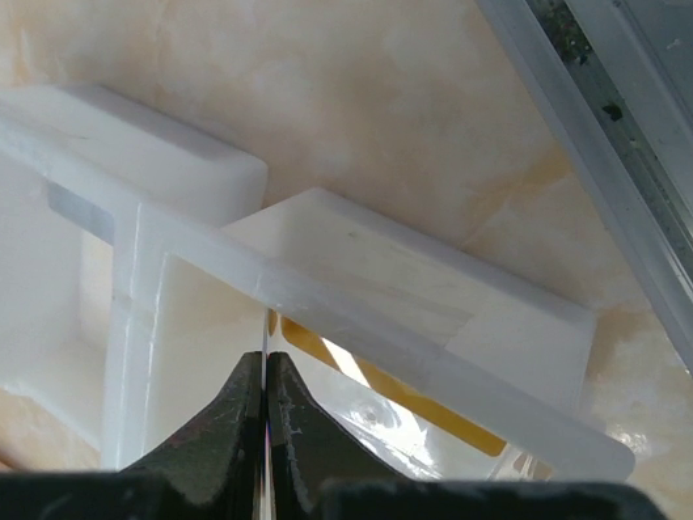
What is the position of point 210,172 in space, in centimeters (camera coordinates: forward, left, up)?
(19.2, 4.7, 3.0)

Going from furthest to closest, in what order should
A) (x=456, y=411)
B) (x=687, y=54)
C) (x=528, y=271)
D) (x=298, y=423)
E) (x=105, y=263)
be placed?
(x=105, y=263) > (x=528, y=271) > (x=687, y=54) > (x=456, y=411) > (x=298, y=423)

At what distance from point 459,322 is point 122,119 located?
14.6cm

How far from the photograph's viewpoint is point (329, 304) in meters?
0.13

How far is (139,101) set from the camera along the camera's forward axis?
23.4 cm

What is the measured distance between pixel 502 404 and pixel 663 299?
8.2cm

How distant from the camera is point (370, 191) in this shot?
200 mm

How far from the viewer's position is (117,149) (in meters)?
0.18

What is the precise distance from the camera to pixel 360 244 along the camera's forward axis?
6.97 inches

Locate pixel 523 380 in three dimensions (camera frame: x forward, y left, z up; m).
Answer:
(0.138, -0.041, -0.029)

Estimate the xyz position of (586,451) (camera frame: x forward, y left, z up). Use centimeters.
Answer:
(11.5, -4.7, -3.8)

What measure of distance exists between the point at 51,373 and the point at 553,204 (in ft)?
0.82

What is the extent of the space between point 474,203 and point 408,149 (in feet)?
0.09

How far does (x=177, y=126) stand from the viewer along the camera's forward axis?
0.22 m

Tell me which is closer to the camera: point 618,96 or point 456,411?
point 456,411

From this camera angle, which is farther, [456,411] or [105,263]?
[105,263]

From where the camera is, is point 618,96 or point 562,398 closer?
point 562,398

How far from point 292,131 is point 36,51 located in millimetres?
143

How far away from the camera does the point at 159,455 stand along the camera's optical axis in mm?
77

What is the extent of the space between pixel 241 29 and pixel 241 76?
0.02m

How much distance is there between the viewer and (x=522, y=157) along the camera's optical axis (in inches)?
6.88

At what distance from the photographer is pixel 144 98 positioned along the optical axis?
0.23 meters

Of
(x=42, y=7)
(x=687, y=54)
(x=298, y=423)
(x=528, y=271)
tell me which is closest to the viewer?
(x=298, y=423)
